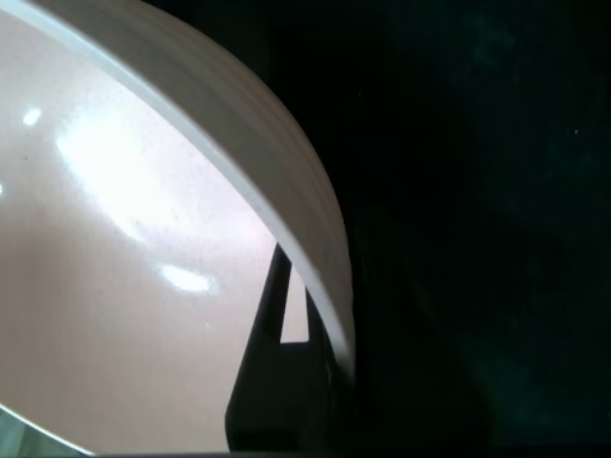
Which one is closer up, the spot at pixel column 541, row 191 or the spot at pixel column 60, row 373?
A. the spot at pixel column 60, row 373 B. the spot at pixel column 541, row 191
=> B
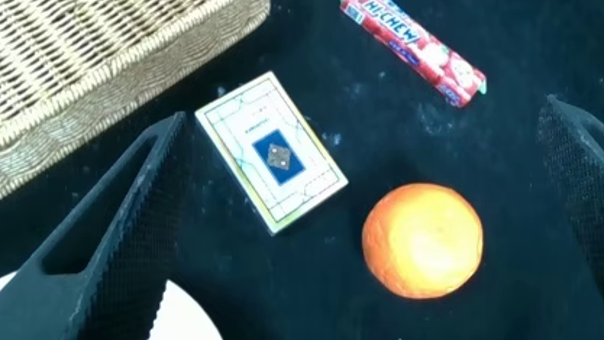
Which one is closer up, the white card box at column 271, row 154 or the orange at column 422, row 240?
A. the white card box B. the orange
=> B
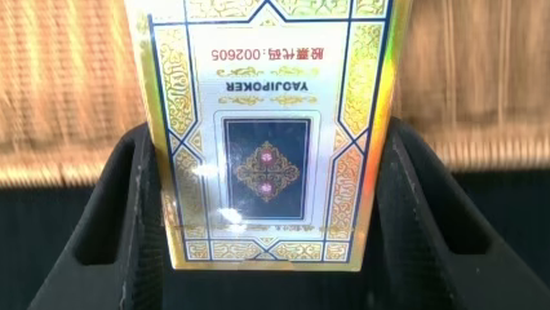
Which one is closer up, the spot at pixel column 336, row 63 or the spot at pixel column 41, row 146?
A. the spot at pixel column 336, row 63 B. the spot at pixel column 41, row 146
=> A
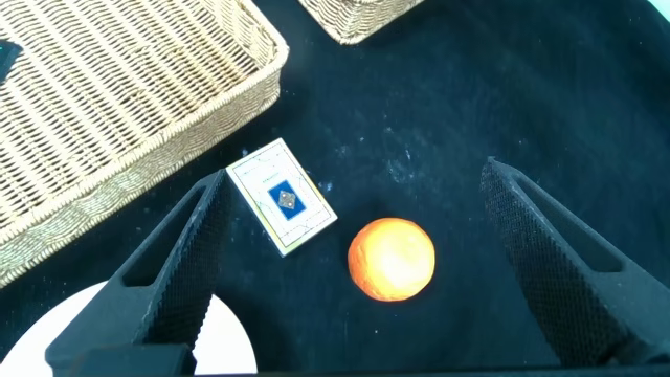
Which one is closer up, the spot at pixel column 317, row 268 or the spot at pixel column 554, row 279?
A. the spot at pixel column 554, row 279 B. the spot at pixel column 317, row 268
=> A
